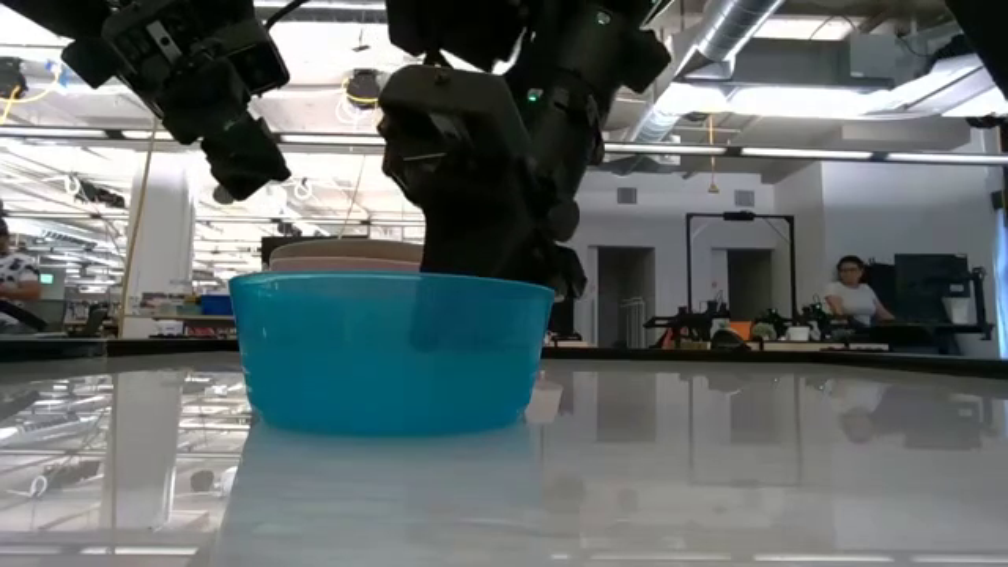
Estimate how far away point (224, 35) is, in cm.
42.1
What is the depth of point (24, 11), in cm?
43.4
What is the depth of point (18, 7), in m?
0.43
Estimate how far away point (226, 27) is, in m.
0.43
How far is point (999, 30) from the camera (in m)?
0.36
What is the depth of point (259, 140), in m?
0.38
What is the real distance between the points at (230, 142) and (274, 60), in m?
0.08
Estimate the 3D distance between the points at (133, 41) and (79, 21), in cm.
14.2
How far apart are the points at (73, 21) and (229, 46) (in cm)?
14.0
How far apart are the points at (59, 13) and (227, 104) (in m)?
0.18
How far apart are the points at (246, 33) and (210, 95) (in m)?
0.07
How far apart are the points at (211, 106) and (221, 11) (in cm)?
13.2
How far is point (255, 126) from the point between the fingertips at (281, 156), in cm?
2.7
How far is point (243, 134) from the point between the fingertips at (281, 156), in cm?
2.9
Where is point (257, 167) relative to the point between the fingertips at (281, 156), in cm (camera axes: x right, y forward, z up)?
-2.5, 1.5, -0.5
